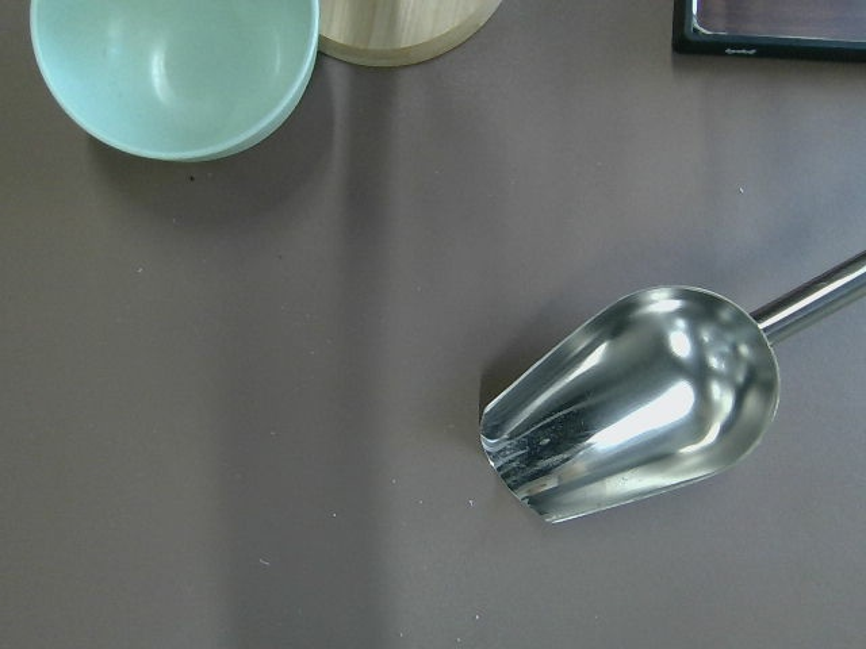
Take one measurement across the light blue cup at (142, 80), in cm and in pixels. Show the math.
Actual size: about 12.2 cm
Opposite edges: (45, 80), (307, 80)
Size in pixels = 307 - 45 = 262 px
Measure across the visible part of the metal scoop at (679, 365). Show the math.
Actual size: about 9.6 cm
Opposite edges: (652, 288), (717, 471)
Size in pixels = sqrt((717 - 652)^2 + (471 - 288)^2) = 194 px
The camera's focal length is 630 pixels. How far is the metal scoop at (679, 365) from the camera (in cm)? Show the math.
Distance = focal length * actual size / size in pixels = 630 * 9.6 / 194 = 31.2 cm
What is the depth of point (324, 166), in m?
0.344
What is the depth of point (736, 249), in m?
0.340
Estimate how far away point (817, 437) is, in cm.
34.0
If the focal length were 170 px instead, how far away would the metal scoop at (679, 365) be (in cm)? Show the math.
Distance = focal length * actual size / size in pixels = 170 * 9.6 / 194 = 8.4 cm
